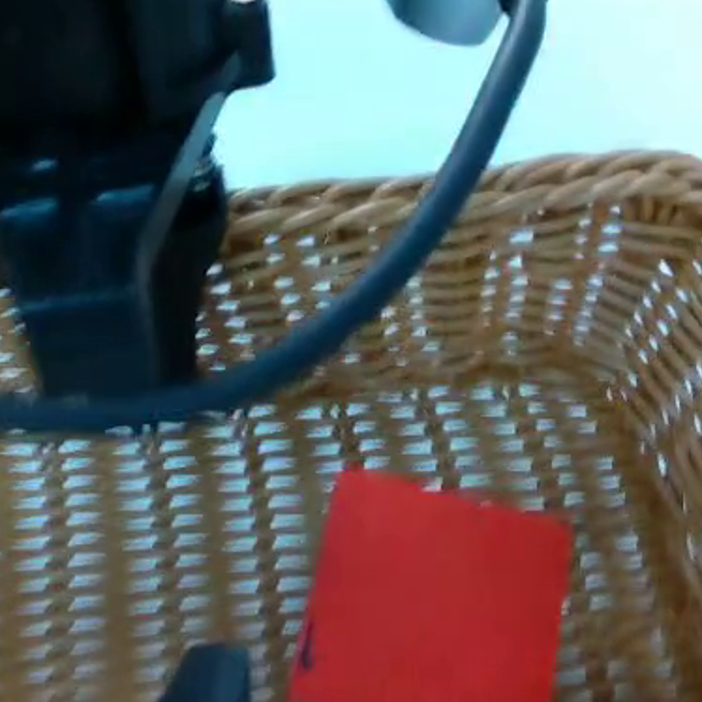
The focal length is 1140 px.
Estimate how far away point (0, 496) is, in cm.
29.8
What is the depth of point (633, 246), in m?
0.269
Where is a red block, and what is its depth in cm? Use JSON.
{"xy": [425, 661], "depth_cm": 21.7}
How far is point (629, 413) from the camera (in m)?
0.300
